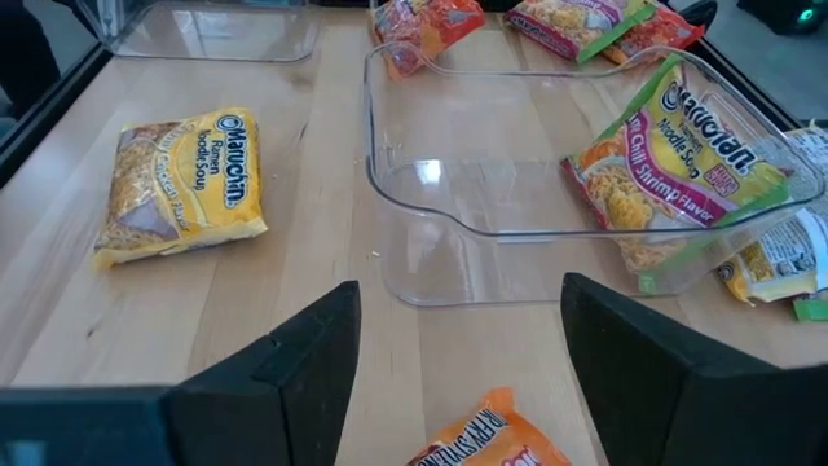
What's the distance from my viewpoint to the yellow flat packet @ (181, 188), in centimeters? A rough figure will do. Along the camera's viewing axis, the yellow flat packet @ (181, 188) is 29 cm out.
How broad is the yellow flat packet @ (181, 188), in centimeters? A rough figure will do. In reality, the yellow flat packet @ (181, 188) is 10 cm wide.
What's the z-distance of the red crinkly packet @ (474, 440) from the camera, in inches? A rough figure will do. The camera sees the red crinkly packet @ (474, 440) at a depth of 8 in.
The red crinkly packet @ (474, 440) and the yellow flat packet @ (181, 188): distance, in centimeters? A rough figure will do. The yellow flat packet @ (181, 188) lies at a distance from the red crinkly packet @ (474, 440) of about 25 cm.
